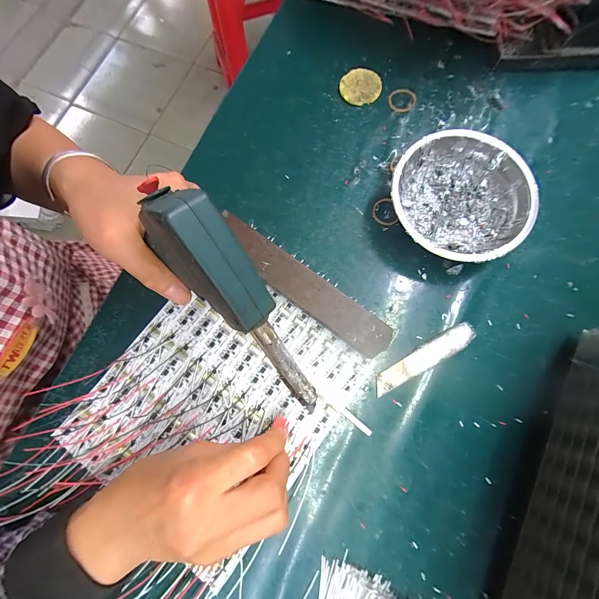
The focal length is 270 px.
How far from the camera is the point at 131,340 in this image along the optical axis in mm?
266

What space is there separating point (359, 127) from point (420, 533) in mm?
399

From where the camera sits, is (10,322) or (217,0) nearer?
(10,322)

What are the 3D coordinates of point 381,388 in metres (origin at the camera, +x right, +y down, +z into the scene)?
(0.075, 0.082, 0.249)

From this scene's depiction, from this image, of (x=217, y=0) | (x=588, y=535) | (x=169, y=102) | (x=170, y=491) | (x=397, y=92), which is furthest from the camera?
(x=169, y=102)

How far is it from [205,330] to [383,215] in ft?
0.707

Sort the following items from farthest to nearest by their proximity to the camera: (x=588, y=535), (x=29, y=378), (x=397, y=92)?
(x=397, y=92) > (x=29, y=378) > (x=588, y=535)

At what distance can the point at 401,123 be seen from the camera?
0.299 m

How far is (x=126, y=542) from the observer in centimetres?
16.7

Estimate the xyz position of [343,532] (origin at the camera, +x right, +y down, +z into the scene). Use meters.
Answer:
(0.038, 0.199, 0.232)

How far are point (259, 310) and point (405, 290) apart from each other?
16.9cm

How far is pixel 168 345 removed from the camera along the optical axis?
260mm

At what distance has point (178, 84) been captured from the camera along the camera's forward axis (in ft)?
4.352

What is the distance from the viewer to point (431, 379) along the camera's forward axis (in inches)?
9.80

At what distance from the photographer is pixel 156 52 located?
4.348ft

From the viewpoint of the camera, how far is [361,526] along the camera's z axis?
23.2 centimetres

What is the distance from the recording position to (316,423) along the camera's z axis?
0.805 feet

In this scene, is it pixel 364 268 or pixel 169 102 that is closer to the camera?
pixel 364 268

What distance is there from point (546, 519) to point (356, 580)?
157 millimetres

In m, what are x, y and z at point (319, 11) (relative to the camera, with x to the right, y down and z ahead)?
(0.026, -0.370, 0.348)

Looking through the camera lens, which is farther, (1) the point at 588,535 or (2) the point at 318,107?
(2) the point at 318,107

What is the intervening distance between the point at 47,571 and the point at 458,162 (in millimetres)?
445

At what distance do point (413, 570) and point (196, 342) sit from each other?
0.269 metres
